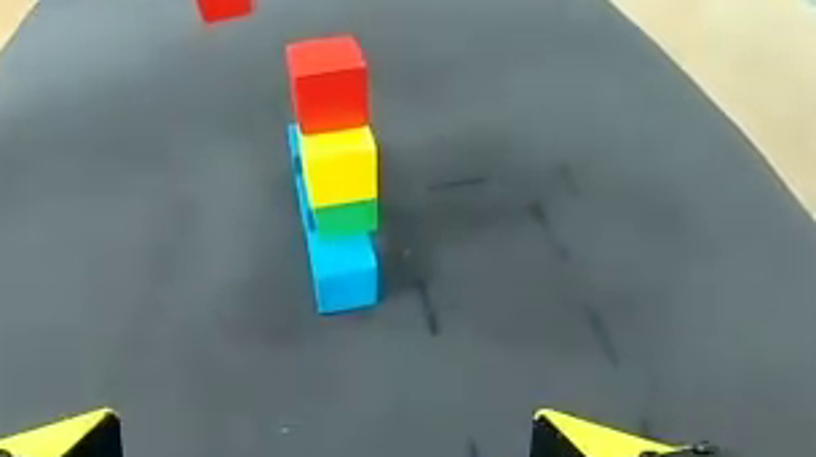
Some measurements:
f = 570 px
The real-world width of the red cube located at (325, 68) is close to 30 mm.
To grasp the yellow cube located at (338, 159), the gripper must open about 29 mm.
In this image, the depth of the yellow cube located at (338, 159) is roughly 234 mm.
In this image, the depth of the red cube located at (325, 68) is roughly 221 mm.
